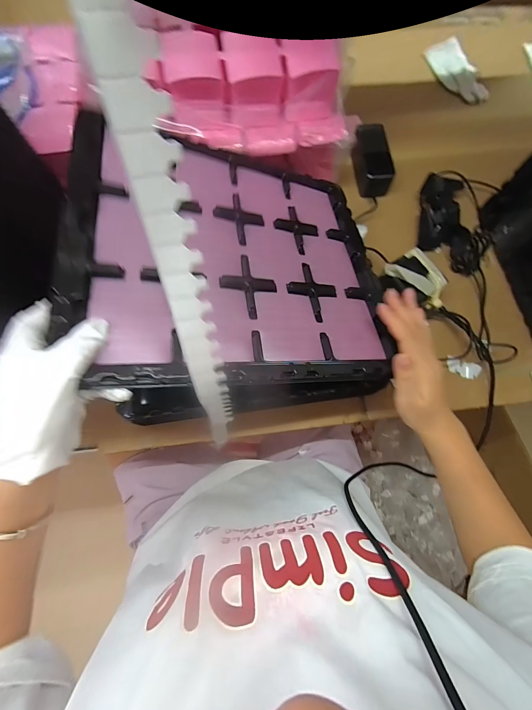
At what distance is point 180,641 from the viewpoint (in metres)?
0.21

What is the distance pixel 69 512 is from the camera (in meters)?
0.54

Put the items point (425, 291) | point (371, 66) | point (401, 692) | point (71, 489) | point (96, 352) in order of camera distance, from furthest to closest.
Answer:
point (371, 66), point (71, 489), point (425, 291), point (96, 352), point (401, 692)

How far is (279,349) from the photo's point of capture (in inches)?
13.18

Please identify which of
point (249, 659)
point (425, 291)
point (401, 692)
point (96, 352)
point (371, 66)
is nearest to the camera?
point (401, 692)

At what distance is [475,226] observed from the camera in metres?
0.57

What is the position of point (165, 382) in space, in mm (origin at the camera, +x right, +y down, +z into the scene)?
(-92, 25, 286)

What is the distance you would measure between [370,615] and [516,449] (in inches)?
29.00

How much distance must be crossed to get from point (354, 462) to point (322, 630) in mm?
364

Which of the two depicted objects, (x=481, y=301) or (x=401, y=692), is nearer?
(x=401, y=692)

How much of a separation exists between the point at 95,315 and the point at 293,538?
27.4cm

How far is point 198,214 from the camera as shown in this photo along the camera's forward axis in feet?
1.24

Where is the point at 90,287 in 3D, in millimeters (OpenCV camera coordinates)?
(-167, -64, 296)

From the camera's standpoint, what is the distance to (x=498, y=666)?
0.19 metres

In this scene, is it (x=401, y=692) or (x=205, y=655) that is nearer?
(x=401, y=692)

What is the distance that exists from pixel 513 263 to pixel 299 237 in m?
0.39

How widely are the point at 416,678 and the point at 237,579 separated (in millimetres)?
127

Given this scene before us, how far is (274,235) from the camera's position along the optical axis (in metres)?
0.41

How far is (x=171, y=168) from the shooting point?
16.8cm

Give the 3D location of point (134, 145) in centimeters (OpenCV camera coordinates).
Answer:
(-6.6, -10.5, 15.6)

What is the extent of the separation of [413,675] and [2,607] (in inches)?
12.59

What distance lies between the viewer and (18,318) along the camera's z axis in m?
0.26

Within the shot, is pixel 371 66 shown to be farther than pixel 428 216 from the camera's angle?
Yes
